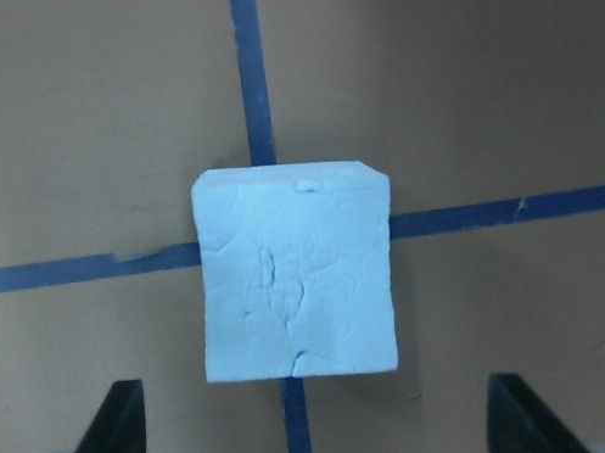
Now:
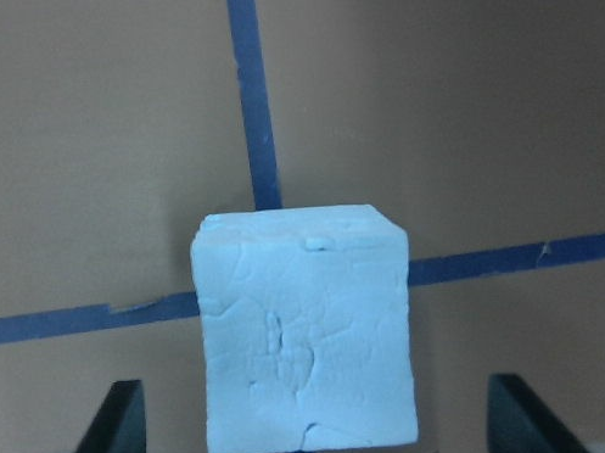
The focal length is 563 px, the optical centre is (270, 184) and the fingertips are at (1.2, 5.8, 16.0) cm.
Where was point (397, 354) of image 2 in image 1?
[379, 288]
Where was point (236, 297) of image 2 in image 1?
[233, 234]
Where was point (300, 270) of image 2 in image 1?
[291, 210]
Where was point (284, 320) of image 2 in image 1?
[276, 256]
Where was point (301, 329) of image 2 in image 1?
[292, 264]
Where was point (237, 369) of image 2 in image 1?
[234, 300]
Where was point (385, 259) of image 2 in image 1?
[368, 201]
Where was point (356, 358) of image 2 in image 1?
[341, 291]
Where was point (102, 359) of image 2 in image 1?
[108, 306]
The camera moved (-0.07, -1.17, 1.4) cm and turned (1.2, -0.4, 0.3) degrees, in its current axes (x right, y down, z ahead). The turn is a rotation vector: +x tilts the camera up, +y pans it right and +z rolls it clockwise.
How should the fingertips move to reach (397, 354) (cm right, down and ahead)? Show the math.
Match in image 1: (379, 288)
Lens distortion: small
Corrected for the turn = (379, 288) rotated by (-1.2, 0.4, -0.3) degrees = (384, 300)
Disparity in y = 300 - 354 = -54 px
Pixels from centre = 300 - 184 = 116 px
Depth = (focal length * move down - pixels from centre * move ahead) / disparity = (563 * (-1.17) - 116 * 1.4) / (-54) = (-658.71 - 162.4) / (-54) = -821.11 / (-54) = 15.2 cm
Right of the camera = (x - centre x) * depth / focal length = (397 - 270) * 15.2 / 563 = 3.4 cm
Down from the camera = (y - centre y) * depth / focal length = (354 - 184) * 15.2 / 563 = 4.6 cm
From the fingertips = (right, down, depth) - fingertips = (3.4, 4.6, 15.2) - (1.2, 5.8, 16.0) = (2.2, -1.2, -0.8) cm
Would closing now pinch that exact spot? maybe
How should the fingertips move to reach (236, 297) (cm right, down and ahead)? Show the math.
Match in image 1: (233, 234)
Lens distortion: small
Corrected for the turn = (233, 234) rotated by (-1.2, 0.4, -0.3) degrees = (237, 246)
Disparity in y = 246 - 297 = -51 px
Pixels from centre = 246 - 184 = 62 px
Depth = (focal length * move down - pixels from centre * move ahead) / disparity = (563 * (-1.17) - 62 * 1.4) / (-51) = (-658.71 - 86.8) / (-51) = -745.51 / (-51) = 14.6 cm
Right of the camera = (x - centre x) * depth / focal length = (236 - 270) * 14.6 / 563 = -0.9 cm
Down from the camera = (y - centre y) * depth / focal length = (297 - 184) * 14.6 / 563 = 2.9 cm
From the fingertips = (right, down, depth) - fingertips = (-0.9, 2.9, 14.6) - (1.2, 5.8, 16.0) = (-2.1, -2.9, -1.4) cm
Would closing now pinch that exact spot? no
